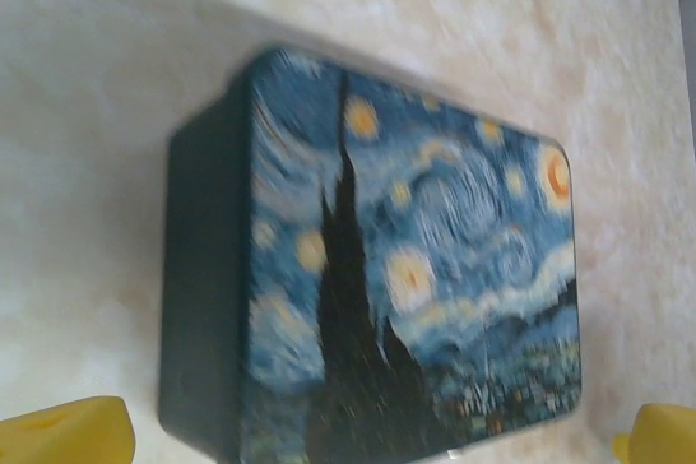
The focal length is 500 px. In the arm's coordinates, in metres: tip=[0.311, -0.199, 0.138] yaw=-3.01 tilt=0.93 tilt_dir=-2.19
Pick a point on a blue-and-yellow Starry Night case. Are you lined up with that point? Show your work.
Blue-and-yellow Starry Night case: pixel (393, 326)
Spot straight below the gripper: (252, 398)
Offset right in the picture ≈ 0.048 m
Offset up in the picture ≈ 0.019 m
Picture right, in the arm's axes = (cos(yaw), sin(yaw)) = (cos(-3.01), sin(-3.01)) = (-0.991, -0.131)
Picture up, in the arm's axes = (-sin(yaw), cos(yaw)) = (0.131, -0.991)
Move = offset right * picture right + offset up * picture up = 0.048 * (-0.991, -0.131) + 0.019 * (0.131, -0.991) = (-0.045, -0.025) m
Goal = tip + move = (0.311, -0.199) + (-0.045, -0.025) = (0.266, -0.224) m
Distance to move = sqrt((-0.045)^2 + (-0.025)^2) = 0.051 m
Lined up (within 0.02 m)? 0.051 >= 0.02, so no
